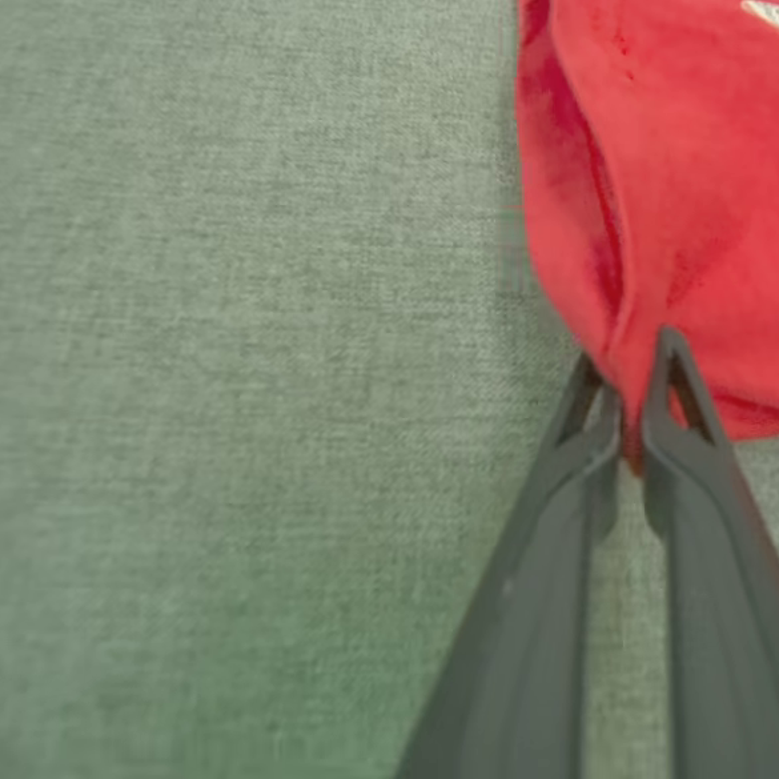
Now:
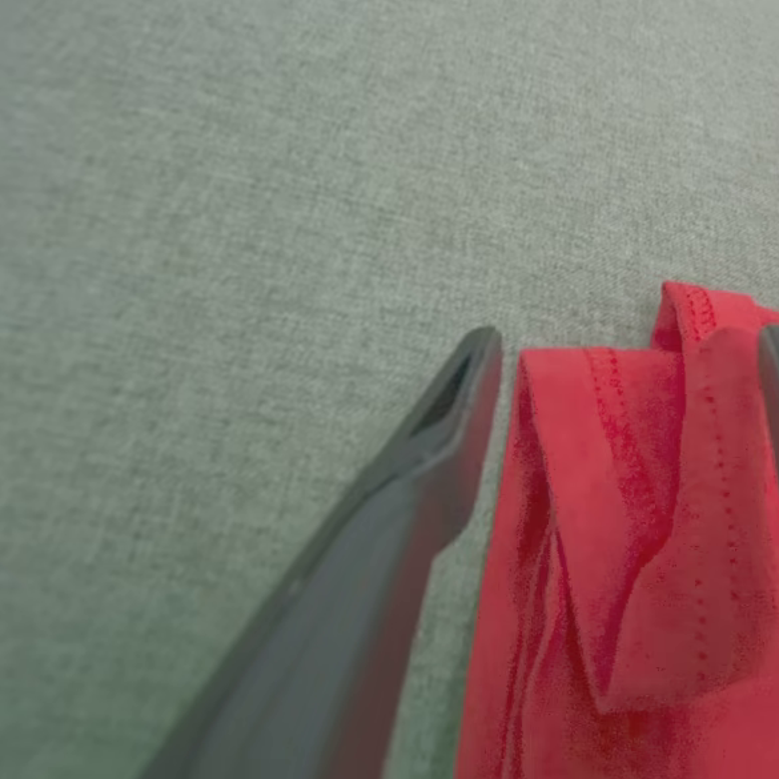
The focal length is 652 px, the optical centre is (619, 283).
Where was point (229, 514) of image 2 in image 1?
[175, 306]
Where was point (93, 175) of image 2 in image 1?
[26, 59]
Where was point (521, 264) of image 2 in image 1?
[429, 78]
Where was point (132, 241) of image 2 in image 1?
[65, 106]
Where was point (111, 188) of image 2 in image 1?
[42, 67]
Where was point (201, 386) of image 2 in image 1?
[139, 211]
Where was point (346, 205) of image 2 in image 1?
[255, 50]
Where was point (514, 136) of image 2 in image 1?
out of view
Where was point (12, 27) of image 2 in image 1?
out of view
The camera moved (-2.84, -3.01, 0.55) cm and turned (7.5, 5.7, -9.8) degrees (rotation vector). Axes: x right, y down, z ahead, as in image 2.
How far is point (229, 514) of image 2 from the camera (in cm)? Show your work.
Match in image 1: (175, 306)
Lens distortion: small
Without the rotation = (175, 306) rotated by (-7.5, -5.7, 9.8) degrees = (65, 308)
Disparity in y = 308 − 514 = -206 px
Pixels from centre = 308 − 283 = 25 px
Depth = (focal length × move down − pixels from centre × move ahead) ÷ disparity = (652 × (-3.01) − 25 × 0.55) ÷ (-206) = (-1962.52 − 13.75) ÷ (-206) = -1976.27 ÷ (-206) = 9.6 cm
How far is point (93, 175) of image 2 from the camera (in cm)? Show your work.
Match in image 1: (26, 59)
Lens distortion: too large to triangulate
Depth by eye ≈ 11.3 cm
